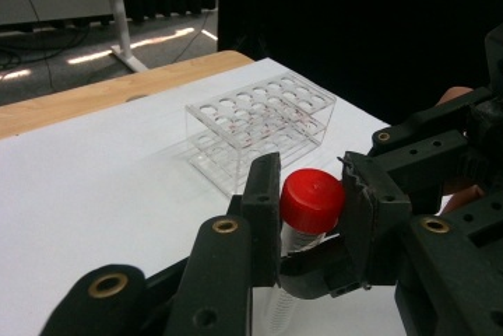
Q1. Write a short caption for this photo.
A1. Gripper holding a capped tube

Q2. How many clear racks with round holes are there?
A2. There is one clear rack with round holes.

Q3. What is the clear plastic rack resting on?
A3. The clear plastic rack is on a white surface on top of the table.

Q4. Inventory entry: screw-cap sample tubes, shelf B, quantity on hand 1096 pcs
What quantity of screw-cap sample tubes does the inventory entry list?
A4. 1096 pcs

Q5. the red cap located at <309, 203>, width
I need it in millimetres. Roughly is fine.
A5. approx. 21 millimeters

